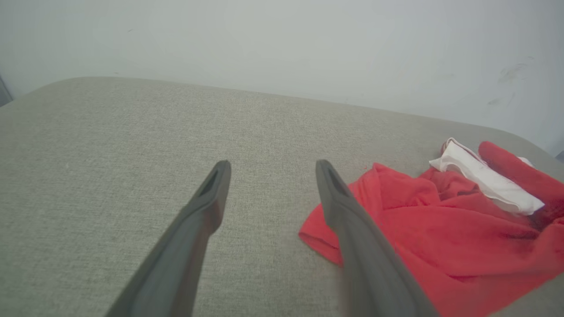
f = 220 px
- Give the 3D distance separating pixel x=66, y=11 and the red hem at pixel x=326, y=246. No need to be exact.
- roughly 0.71 m
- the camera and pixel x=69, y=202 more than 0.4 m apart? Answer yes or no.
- no
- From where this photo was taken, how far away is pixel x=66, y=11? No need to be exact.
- roughly 0.46 m
